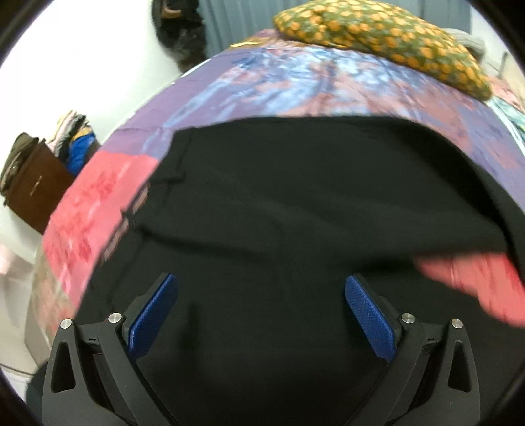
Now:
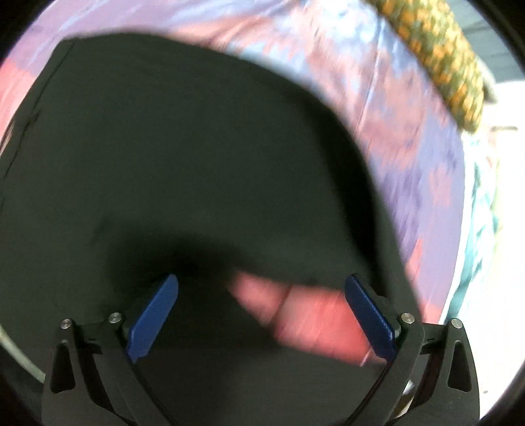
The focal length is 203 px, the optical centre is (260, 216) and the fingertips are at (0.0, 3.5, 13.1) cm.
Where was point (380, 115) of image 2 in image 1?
[432, 124]
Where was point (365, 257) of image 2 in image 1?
[492, 220]
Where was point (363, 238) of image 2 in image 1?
[484, 205]
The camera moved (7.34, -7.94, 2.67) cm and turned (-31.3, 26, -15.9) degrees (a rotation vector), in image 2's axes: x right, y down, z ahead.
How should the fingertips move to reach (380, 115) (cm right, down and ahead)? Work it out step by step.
Same point in image 1: (432, 124)
Lens distortion: too large to triangulate
Depth by eye ≈ 22.5 cm
Right of the camera ≈ 17.2 cm
Down from the camera ≈ -14.4 cm
Offset = (right, down, depth) − fingertips = (17.2, -14.4, 22.5) − (0.0, 3.5, 13.1) = (17.2, -17.9, 9.4) cm
Is that point where the fingertips would close? no
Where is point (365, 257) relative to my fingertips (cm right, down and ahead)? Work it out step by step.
Same point in image 1: (492, 220)
Lens distortion: too large to triangulate
Depth by eye ≈ 19.9 cm
Right of the camera ≈ 11.6 cm
Down from the camera ≈ 4.6 cm
Offset = (right, down, depth) − fingertips = (11.6, 4.6, 19.9) − (0.0, 3.5, 13.1) = (11.6, 1.1, 6.8) cm
Is that point where the fingertips would close? no
